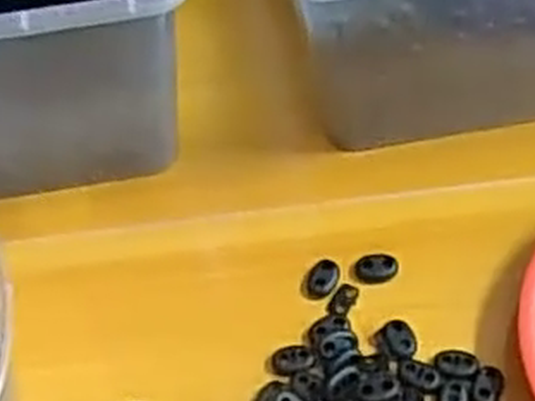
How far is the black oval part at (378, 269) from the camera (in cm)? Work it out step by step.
Opposite edges: (352, 269), (398, 269)
Actual size ≈ 2.4 cm
Apparent size = 398 − 352 = 46 px
Focal length ≈ 1010 px
Depth = focal length × actual size / apparent size = 1010 × 2.4 / 46 = 52.7 cm
